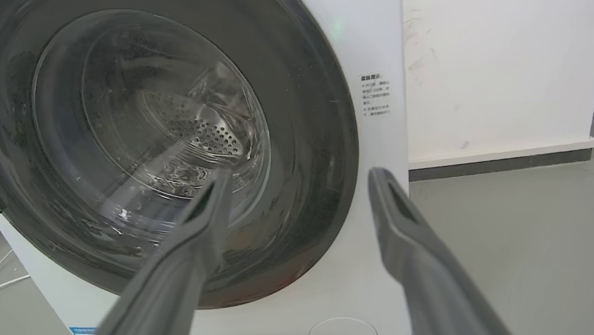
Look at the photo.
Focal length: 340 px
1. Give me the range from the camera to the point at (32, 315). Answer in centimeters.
88.2 centimeters
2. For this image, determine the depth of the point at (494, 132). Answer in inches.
39.2 inches
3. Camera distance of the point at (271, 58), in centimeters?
33.1 centimeters
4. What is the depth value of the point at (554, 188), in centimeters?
94.0 centimeters
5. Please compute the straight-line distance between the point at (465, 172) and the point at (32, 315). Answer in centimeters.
130.4 centimeters
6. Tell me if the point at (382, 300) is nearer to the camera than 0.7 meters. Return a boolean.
True
